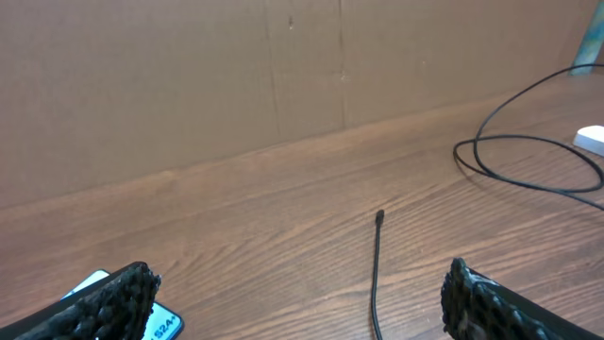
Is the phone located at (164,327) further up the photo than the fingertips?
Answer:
No.
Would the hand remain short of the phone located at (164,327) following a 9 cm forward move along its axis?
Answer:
Yes.
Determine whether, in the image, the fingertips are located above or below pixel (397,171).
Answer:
Below.
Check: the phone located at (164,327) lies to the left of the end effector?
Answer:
Yes.
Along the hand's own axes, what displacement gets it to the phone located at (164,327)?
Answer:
Left 14.2 cm, down 21.1 cm, forward 13.9 cm.
